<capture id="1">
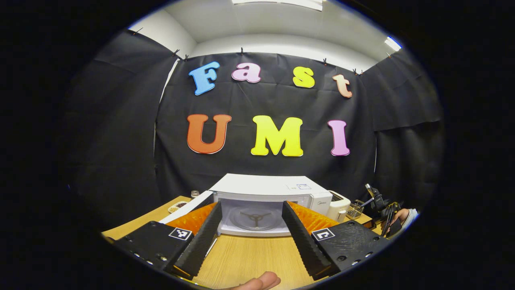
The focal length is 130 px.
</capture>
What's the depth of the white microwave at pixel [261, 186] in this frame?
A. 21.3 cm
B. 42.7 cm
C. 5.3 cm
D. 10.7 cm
B

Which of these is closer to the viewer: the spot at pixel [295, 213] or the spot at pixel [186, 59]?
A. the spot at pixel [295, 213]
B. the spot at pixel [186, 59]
A

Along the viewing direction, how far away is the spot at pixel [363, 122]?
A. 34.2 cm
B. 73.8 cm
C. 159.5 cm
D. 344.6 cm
B

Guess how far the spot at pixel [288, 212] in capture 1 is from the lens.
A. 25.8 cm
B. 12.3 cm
B

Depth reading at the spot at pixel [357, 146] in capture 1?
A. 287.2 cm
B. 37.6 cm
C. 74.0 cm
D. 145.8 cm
C

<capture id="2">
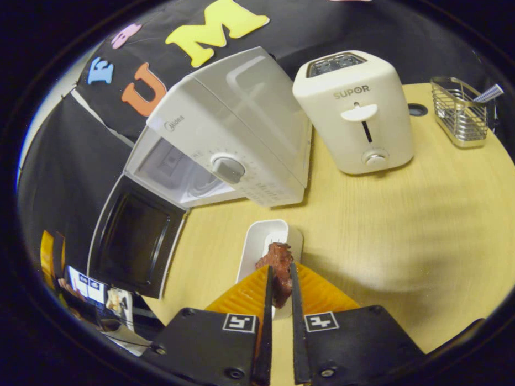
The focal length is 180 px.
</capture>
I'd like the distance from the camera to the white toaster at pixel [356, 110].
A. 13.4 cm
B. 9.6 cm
A

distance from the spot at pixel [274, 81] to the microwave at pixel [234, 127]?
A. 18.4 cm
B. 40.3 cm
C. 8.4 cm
A

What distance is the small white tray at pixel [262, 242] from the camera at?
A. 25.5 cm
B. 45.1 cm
A

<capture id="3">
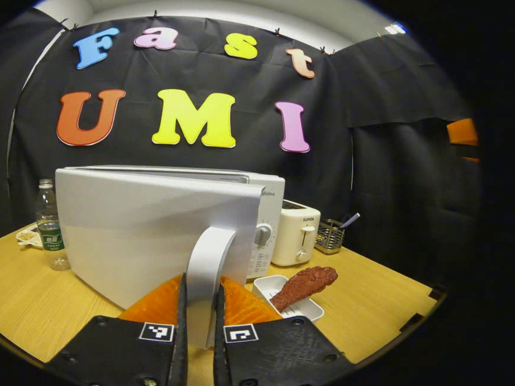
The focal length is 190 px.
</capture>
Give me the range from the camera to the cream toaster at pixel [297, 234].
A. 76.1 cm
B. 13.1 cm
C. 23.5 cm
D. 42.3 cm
D

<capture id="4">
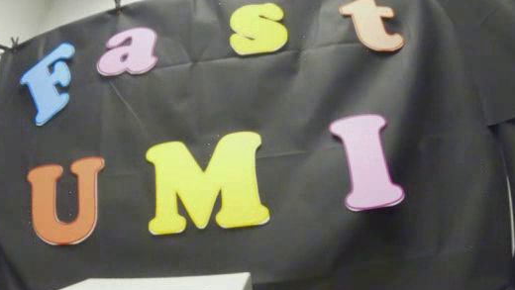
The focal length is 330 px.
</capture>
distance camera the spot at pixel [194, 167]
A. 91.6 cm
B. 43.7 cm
A

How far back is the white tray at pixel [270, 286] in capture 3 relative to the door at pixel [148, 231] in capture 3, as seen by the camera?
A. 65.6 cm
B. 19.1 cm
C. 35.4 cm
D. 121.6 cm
B

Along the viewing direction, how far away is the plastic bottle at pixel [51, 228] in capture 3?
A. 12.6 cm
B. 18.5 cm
B

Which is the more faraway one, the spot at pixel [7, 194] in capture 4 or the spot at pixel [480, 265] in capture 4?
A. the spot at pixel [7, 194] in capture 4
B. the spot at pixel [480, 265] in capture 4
A

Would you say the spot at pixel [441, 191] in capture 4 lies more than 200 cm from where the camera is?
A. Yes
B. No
B

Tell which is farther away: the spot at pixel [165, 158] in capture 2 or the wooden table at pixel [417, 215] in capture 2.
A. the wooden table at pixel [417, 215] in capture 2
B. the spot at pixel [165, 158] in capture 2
B

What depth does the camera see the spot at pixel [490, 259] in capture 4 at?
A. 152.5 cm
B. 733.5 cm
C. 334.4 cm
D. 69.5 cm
D

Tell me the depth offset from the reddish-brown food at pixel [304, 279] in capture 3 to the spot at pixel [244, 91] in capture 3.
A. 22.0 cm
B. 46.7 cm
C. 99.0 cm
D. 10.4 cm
B

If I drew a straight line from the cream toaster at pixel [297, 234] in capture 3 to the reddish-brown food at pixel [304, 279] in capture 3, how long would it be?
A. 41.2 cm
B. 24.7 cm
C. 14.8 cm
C

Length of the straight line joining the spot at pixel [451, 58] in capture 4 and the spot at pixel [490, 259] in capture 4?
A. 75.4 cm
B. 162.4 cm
A

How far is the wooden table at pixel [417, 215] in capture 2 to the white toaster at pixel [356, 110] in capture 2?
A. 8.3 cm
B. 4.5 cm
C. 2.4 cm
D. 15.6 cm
D

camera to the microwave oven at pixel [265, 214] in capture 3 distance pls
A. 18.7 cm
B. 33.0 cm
B

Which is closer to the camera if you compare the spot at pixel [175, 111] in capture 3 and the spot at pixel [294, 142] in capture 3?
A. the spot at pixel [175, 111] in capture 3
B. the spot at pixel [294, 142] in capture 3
A

